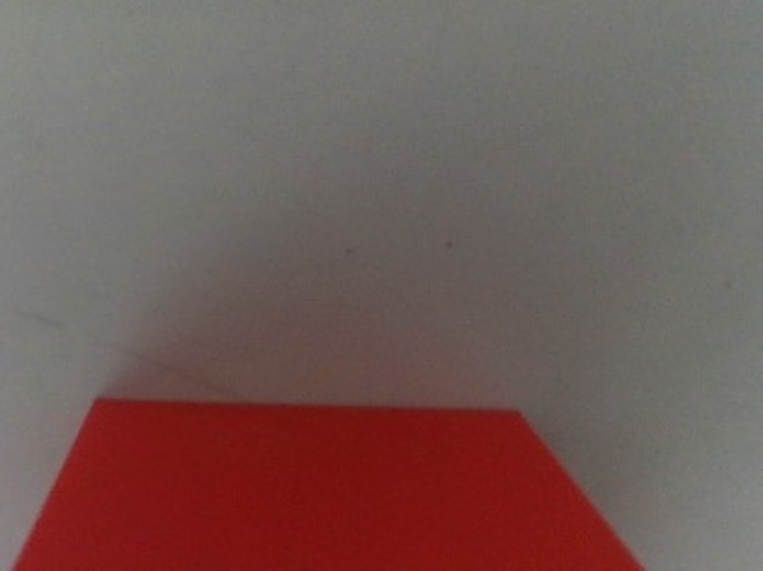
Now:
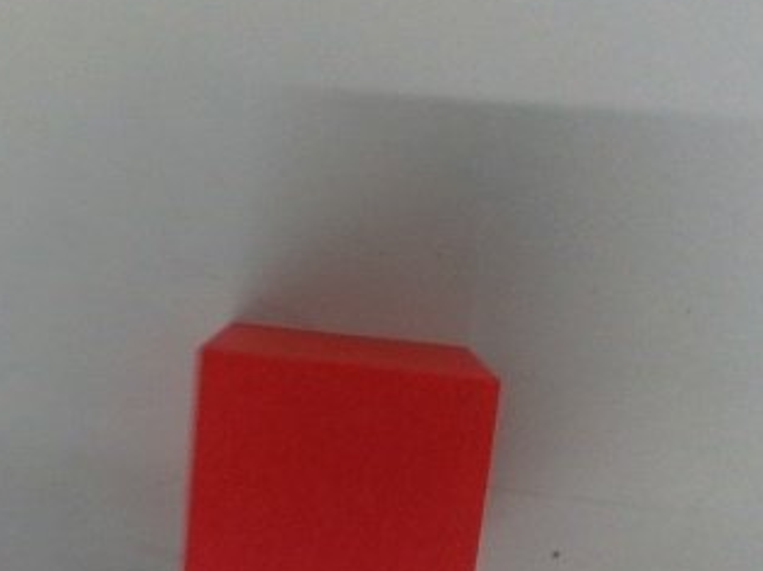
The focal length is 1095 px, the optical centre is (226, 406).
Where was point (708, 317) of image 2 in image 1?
out of view
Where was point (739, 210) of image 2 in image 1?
out of view
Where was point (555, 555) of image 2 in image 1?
out of view
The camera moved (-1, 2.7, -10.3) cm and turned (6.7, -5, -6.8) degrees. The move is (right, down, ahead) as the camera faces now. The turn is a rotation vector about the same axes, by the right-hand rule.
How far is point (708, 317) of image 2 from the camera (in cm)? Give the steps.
In image 1: out of view, so can't triangulate
Depth by eye ≈ 21.5 cm
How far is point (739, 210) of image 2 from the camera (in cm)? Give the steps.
In image 1: out of view, so can't triangulate
Depth by eye ≈ 21.1 cm
